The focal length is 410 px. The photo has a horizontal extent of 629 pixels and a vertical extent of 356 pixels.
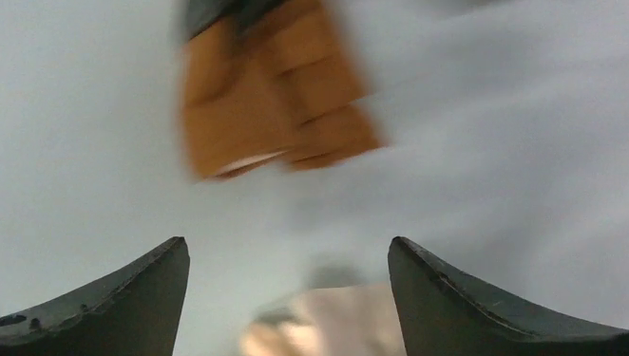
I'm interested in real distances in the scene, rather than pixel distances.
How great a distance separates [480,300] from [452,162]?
0.712 feet

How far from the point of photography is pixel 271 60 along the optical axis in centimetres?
20.8

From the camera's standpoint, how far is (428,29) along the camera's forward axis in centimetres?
29.5

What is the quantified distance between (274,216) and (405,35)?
154mm

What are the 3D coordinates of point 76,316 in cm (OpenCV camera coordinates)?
(-4.6, 2.7, 7.4)

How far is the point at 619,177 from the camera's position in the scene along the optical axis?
1.169ft

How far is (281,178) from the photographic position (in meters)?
0.247

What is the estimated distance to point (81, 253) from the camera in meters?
0.203

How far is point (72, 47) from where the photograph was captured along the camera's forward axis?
0.210 m

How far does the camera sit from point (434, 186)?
28.7 cm

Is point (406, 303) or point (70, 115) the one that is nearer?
point (406, 303)

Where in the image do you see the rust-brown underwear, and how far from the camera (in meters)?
(274, 94), 0.205 meters

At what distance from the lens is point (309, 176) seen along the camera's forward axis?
25.4 cm

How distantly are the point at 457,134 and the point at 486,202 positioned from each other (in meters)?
0.054

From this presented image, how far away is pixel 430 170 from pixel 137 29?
204 mm

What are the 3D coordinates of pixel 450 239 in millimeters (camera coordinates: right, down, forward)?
(95, 43, 289)

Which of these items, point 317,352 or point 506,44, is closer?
point 317,352

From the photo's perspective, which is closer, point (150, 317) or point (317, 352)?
point (150, 317)
